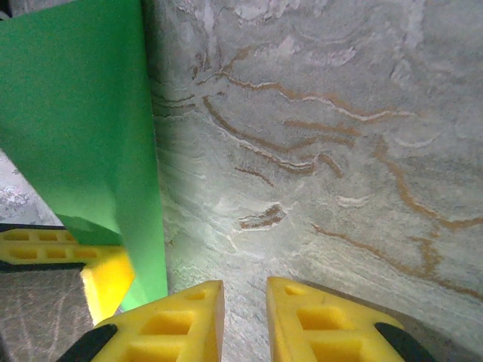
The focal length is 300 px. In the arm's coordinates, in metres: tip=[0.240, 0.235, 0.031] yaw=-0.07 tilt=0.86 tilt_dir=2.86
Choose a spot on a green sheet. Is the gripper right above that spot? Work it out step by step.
Green sheet: at (98, 116)
Spot straight below the gripper: (280, 272)
Error right in the image ≈ -0.068 m
Error up in the image ≈ 0.053 m
Image right, in the arm's axes = (cos(yaw), sin(yaw)) = (cos(-0.07), sin(-0.07)) = (0.998, -0.070)
Image up, in the arm's axes = (-sin(yaw), cos(yaw)) = (0.070, 0.998)
Move = error right * image right + error up * image up = -0.068 * (0.998, -0.070) + 0.053 * (0.070, 0.998) = (-0.064, 0.058) m
New position = tip + move = (0.240, 0.235) + (-0.064, 0.058) = (0.176, 0.293) m
Distance to move = sqrt((-0.064)^2 + 0.058^2) = 0.086 m
Lined up (within 0.02 m)? 0.086 >= 0.02, so no
